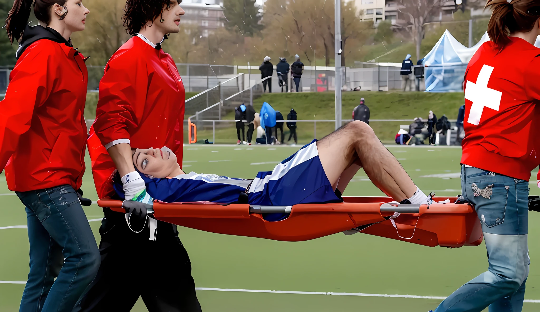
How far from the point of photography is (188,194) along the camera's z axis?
374 cm

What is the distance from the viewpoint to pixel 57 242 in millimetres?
3332

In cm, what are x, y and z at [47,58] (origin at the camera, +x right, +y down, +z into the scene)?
(-115, -50, 322)

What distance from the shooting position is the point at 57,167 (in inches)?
130

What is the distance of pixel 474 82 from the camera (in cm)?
338

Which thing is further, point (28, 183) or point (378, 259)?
point (378, 259)

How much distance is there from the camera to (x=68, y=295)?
130 inches

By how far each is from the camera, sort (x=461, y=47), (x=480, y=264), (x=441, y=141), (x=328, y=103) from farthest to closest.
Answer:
(x=328, y=103), (x=461, y=47), (x=441, y=141), (x=480, y=264)

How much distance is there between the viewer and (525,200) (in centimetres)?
325

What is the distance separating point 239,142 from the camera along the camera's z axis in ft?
83.8

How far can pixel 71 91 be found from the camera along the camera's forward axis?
3.35 m

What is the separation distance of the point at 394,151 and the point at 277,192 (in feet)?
56.7

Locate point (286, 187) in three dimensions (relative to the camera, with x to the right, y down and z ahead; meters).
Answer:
(0.10, 0.19, 3.67)

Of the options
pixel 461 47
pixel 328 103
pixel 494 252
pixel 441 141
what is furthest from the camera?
pixel 328 103

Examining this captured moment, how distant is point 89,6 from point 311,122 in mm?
31288

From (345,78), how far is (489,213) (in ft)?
122

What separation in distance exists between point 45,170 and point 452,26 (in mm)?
55538

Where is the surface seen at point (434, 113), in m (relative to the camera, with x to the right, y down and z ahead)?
(8.64, -2.25, 32.72)

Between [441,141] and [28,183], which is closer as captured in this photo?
[28,183]

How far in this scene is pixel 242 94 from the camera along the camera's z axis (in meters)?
36.1

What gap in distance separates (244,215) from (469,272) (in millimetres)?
2881

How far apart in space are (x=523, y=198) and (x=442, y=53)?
89.5 feet
